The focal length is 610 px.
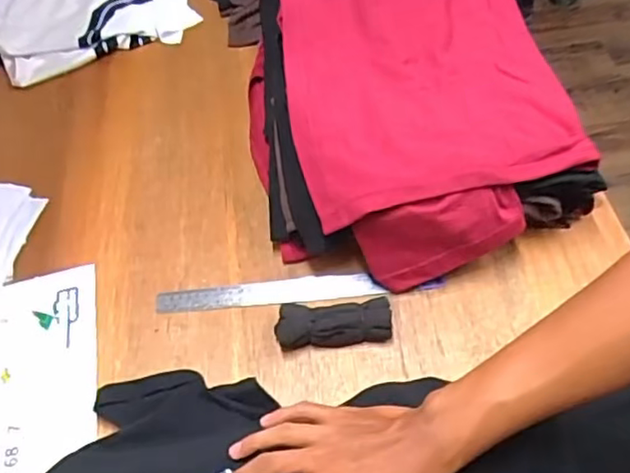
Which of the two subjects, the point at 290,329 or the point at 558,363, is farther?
the point at 290,329

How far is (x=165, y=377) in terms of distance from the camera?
2.188 ft

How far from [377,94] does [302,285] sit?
0.826 ft

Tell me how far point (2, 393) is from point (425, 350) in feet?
1.509

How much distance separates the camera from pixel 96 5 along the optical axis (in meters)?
1.004

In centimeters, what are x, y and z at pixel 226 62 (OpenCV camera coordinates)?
(-14.1, -27.7, 97.0)

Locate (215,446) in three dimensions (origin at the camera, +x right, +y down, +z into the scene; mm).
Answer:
(-88, 187, 564)

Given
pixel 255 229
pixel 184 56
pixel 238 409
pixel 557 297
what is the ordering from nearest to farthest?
pixel 238 409 < pixel 557 297 < pixel 255 229 < pixel 184 56

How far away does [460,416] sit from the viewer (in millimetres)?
466

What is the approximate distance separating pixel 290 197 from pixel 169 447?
287 mm

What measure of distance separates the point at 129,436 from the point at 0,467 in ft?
0.505

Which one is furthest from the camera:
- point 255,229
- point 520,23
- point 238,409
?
point 520,23

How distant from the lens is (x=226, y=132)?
2.838ft

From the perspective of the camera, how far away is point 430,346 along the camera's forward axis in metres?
0.683

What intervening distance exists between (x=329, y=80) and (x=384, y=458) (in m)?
0.460

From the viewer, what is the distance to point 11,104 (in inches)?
37.04

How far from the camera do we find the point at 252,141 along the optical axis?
85.9 centimetres

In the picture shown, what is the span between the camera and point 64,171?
2.746 feet

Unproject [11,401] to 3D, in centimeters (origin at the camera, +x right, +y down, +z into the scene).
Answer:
(-32.3, 17.5, 68.0)

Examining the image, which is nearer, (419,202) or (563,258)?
(419,202)

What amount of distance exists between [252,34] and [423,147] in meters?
0.431

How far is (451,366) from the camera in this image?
672 millimetres
